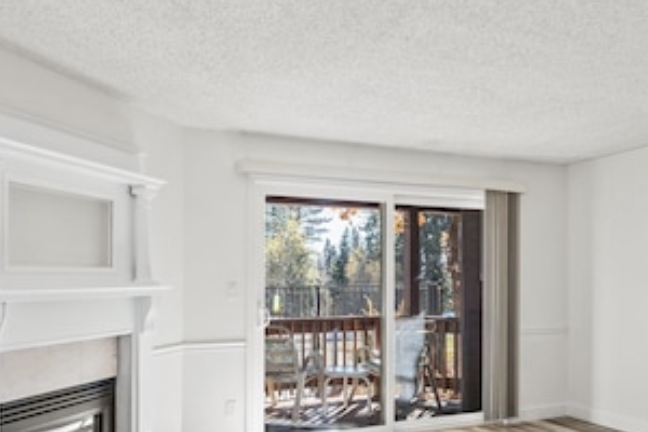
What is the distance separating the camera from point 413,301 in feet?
16.4

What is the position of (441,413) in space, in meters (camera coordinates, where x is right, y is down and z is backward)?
(1.09, 1.84, -5.16)

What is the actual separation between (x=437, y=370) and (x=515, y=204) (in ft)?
5.48

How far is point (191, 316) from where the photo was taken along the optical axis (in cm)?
406

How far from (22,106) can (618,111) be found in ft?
11.4

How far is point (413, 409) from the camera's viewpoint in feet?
16.7

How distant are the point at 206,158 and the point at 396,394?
2498 millimetres

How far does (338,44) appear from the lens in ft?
9.27

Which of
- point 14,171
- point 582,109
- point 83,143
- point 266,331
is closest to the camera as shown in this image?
point 14,171

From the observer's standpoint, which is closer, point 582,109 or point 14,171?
point 14,171

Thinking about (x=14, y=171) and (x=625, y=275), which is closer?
(x=14, y=171)

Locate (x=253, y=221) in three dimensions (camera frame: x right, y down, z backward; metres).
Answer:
(-0.52, 0.07, -4.34)

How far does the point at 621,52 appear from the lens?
2909mm

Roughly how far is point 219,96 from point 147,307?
4.32 feet

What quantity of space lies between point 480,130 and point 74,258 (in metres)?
2.87

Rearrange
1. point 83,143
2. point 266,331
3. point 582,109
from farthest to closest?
point 266,331
point 582,109
point 83,143

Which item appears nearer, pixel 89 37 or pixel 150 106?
pixel 89 37

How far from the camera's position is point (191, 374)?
400cm

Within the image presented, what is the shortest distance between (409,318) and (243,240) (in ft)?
5.41

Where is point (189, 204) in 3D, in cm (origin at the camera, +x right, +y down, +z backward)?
(-95, -6, -417)

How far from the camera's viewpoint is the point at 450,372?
525 centimetres

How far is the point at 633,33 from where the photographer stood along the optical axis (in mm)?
2692

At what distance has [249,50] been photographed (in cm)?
289
